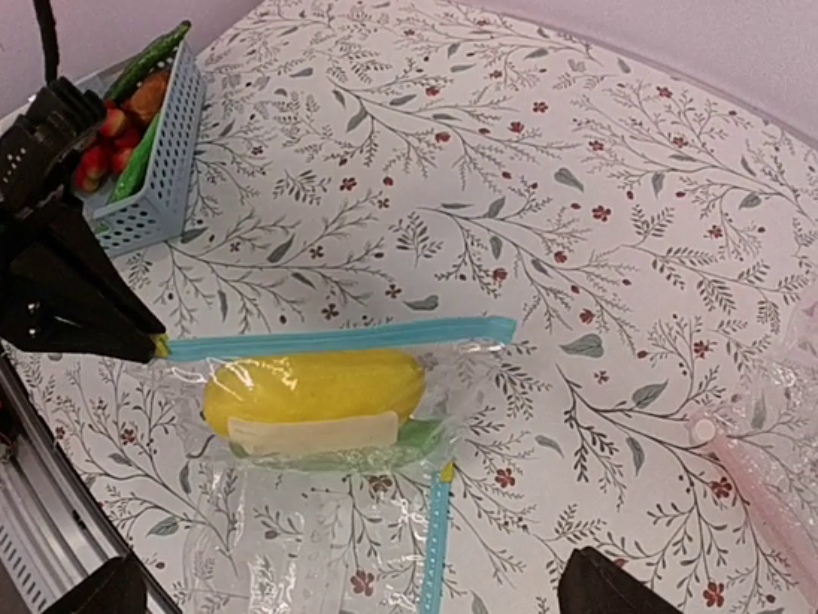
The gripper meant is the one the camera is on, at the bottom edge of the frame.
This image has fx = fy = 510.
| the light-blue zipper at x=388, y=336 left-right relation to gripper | Right. |
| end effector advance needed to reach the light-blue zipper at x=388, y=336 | 145mm. |
